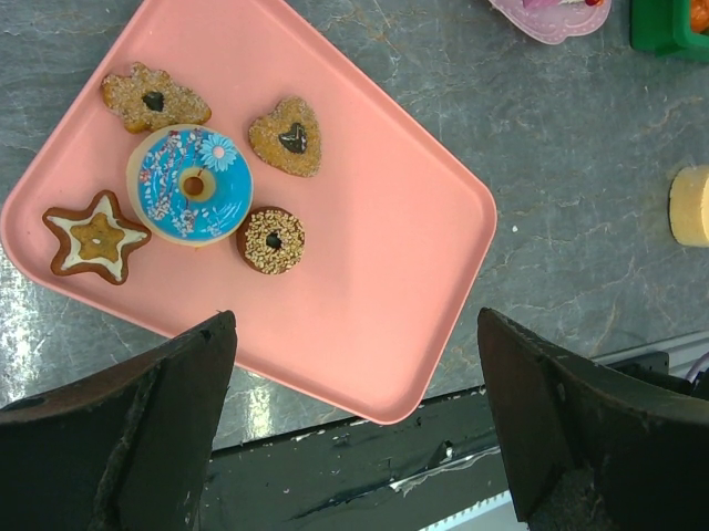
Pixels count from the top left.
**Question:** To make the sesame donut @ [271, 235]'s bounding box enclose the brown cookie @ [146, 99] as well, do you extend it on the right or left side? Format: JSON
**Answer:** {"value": "left"}

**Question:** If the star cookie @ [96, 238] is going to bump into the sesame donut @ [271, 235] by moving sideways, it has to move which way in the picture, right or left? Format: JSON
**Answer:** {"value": "right"}

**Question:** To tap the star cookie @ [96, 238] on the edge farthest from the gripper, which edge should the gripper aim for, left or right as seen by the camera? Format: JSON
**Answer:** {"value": "left"}

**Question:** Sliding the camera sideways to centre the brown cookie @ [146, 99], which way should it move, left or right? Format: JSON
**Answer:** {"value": "left"}

